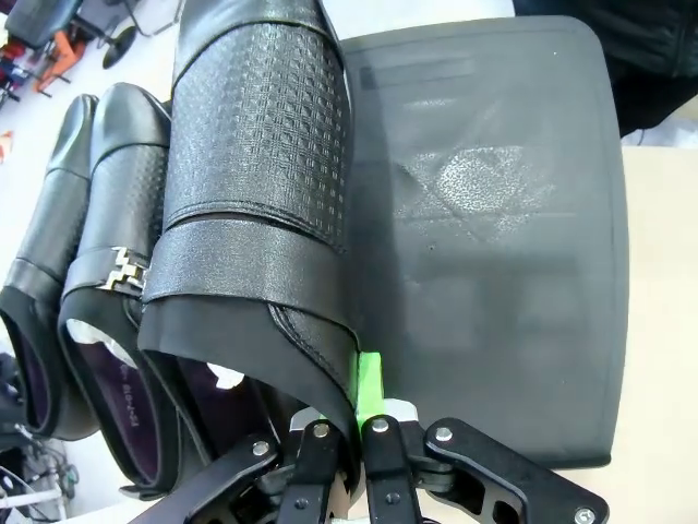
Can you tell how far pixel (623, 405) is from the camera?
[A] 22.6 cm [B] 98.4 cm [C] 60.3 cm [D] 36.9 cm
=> [A] 22.6 cm
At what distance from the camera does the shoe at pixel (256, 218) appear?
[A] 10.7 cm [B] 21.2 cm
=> [A] 10.7 cm
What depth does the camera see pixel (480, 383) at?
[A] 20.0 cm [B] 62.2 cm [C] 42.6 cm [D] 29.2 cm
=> [A] 20.0 cm
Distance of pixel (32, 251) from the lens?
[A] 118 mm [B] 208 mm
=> [B] 208 mm
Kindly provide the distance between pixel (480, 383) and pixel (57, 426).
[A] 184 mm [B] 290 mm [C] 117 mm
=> [B] 290 mm
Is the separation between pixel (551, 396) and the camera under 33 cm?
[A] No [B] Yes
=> [B] Yes
